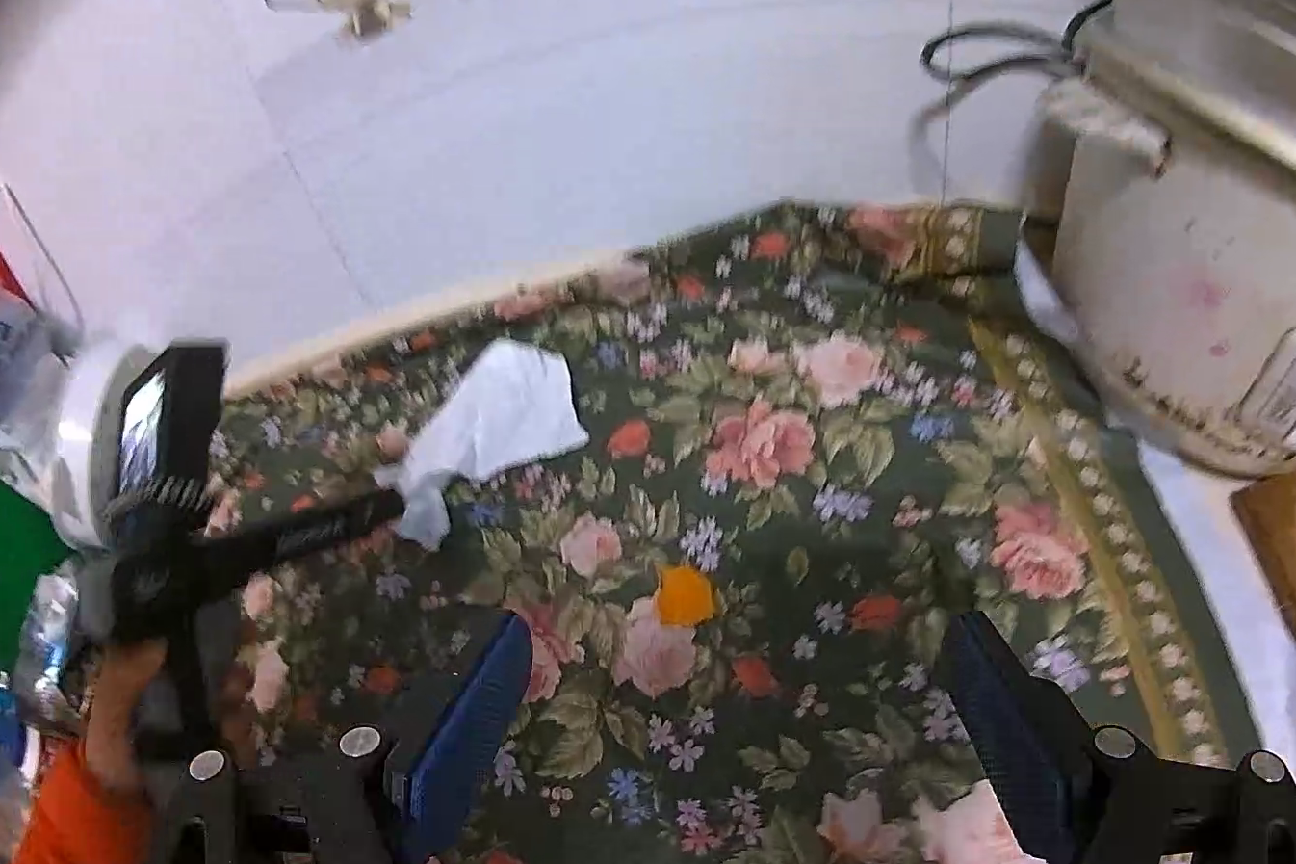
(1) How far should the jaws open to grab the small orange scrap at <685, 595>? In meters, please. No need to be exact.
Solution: approximately 0.03 meters
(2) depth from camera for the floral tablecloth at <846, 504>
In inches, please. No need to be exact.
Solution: approximately 12 inches
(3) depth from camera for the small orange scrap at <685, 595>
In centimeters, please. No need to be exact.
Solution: approximately 28 centimeters
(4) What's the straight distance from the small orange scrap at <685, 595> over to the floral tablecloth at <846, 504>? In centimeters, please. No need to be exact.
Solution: approximately 9 centimeters
